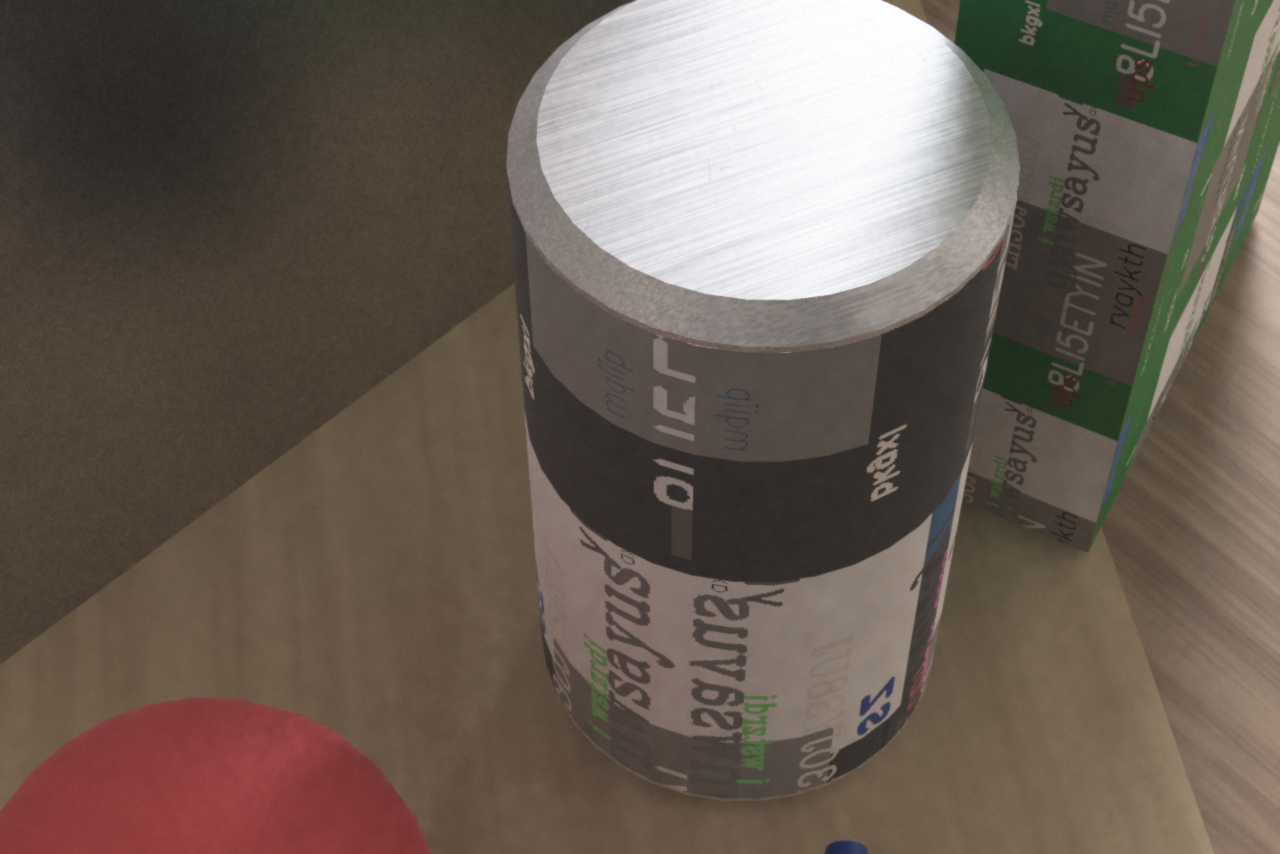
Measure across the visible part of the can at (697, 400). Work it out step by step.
Real size ≈ 6.3 cm
Endpoints: (524, 400), (979, 400)
Size in the image = 979 - 524 = 455 px
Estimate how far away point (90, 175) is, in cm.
33.0
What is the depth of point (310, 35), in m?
0.35
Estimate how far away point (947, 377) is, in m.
0.29
